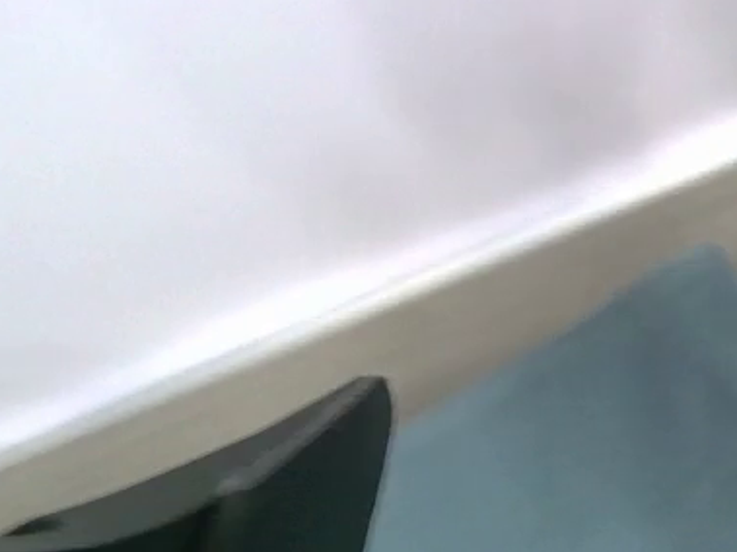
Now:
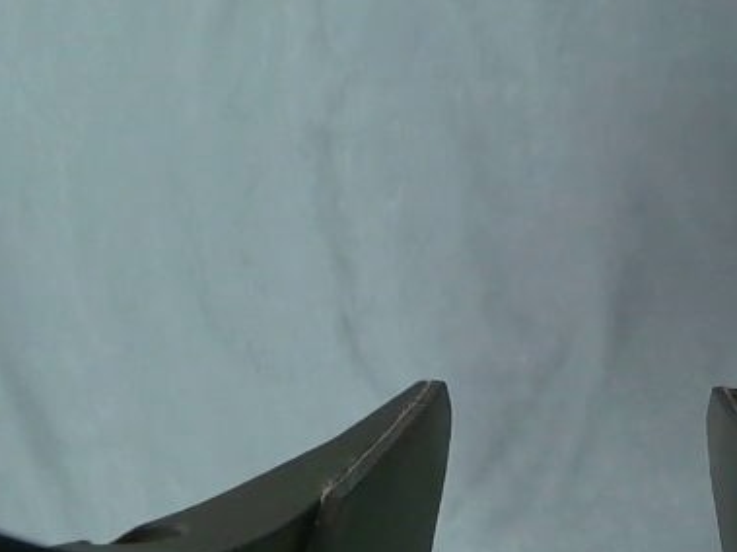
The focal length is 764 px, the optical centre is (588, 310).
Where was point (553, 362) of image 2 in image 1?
out of view
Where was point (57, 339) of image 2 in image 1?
out of view
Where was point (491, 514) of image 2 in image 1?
out of view
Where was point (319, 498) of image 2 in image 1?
on the gripper
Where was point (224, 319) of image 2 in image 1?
out of view
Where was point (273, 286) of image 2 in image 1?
out of view
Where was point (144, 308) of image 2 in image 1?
out of view
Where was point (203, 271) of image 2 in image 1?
out of view
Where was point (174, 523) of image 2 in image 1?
on the gripper
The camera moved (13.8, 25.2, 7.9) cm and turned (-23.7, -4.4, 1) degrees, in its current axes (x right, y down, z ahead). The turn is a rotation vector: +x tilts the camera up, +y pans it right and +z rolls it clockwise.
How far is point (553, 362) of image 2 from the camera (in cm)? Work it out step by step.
In image 1: out of view, so can't triangulate
Depth by eye: about 24.0 cm
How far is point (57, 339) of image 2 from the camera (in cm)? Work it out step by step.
In image 1: out of view, so can't triangulate
Depth by eye: about 33.8 cm
